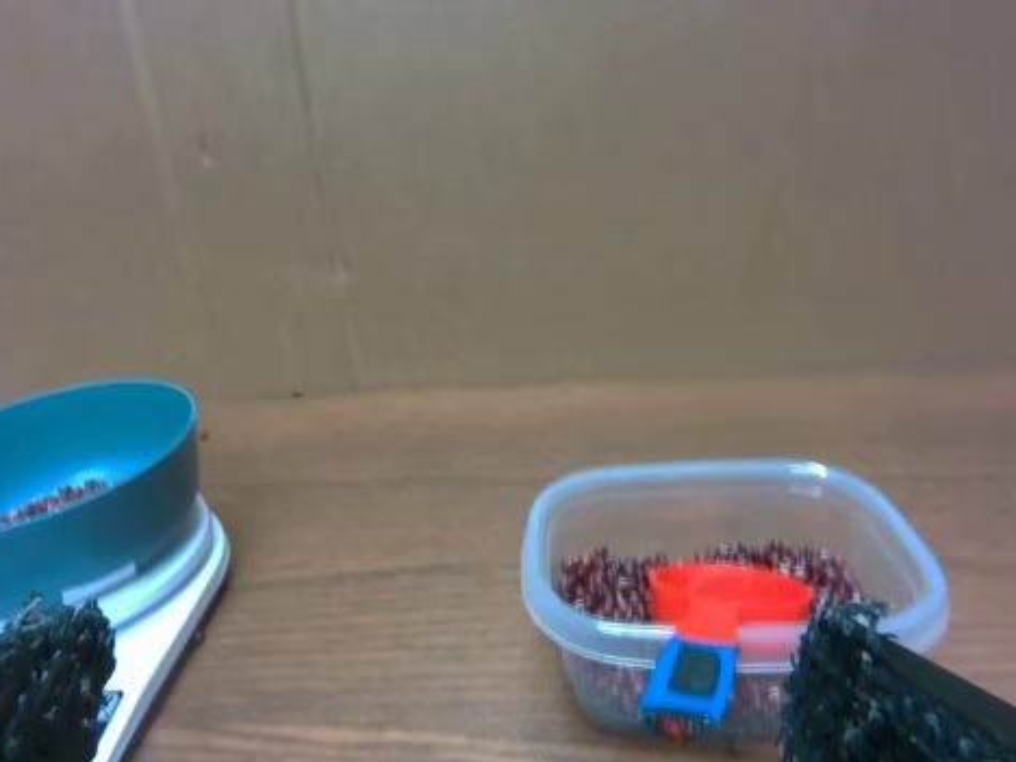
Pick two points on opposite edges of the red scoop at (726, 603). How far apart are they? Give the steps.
Physical span ≈ 6.1 cm
Opposite edges: (654, 603), (813, 603)
Apparent span = 813 - 654 = 159 px
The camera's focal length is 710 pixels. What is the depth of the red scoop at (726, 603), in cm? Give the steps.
Distance = focal length * physical span / apparent span = 710 * 6.1 / 159 = 27.2 cm
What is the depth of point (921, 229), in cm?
53.9
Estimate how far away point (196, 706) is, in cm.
33.6
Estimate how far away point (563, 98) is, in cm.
53.4
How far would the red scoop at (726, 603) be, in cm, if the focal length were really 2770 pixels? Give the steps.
Distance = focal length * physical span / apparent span = 2770 * 6.1 / 159 = 106.3 cm
